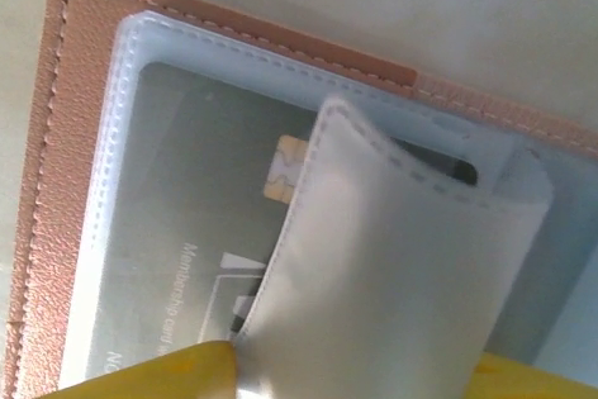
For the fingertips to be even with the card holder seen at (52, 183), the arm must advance 0.6 inches.
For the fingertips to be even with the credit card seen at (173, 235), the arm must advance 0.3 inches.
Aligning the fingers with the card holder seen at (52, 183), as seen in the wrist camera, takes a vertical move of 1.2 inches up.
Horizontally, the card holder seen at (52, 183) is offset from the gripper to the left.
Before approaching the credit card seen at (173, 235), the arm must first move 1.1 inches left and 1.0 inches up.
